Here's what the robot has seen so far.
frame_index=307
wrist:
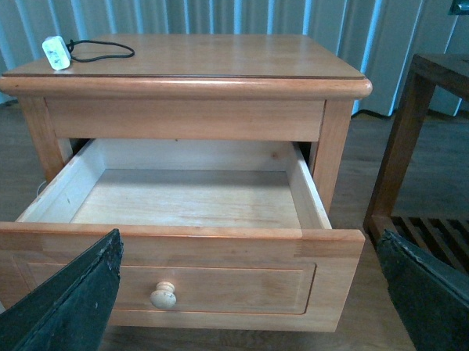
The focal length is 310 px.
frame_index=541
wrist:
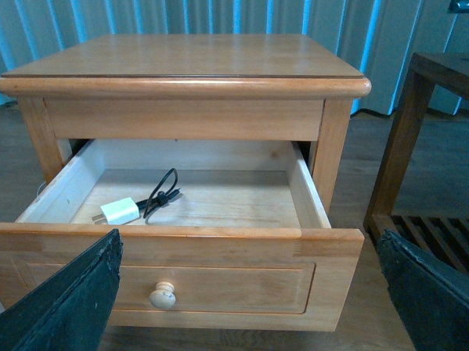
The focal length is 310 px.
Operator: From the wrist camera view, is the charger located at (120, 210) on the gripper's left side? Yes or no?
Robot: yes
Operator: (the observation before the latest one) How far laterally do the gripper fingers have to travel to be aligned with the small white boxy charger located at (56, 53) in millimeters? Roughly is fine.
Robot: 219mm left.
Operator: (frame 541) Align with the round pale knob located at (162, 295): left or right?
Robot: I'd say left.
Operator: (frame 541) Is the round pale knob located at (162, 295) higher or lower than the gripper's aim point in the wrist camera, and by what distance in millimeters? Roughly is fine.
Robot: Should be 186mm down.
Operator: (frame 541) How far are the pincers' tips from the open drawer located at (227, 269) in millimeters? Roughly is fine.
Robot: 214mm away.
